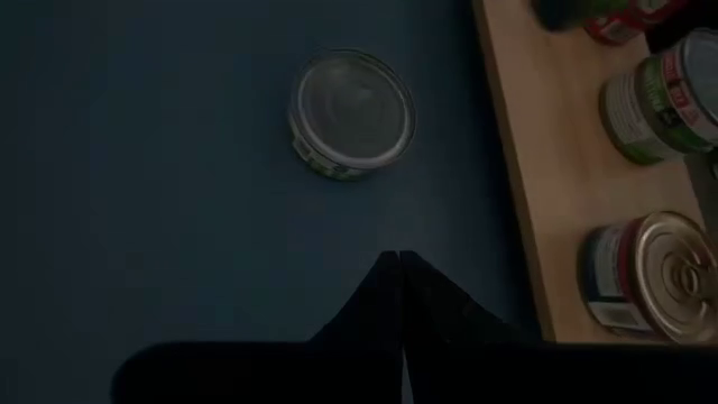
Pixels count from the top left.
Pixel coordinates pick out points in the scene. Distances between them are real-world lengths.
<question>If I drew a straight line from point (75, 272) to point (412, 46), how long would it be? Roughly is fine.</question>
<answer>~11 in</answer>
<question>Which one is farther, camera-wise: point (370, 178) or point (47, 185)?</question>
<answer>point (370, 178)</answer>
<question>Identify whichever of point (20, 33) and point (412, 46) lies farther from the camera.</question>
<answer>point (412, 46)</answer>
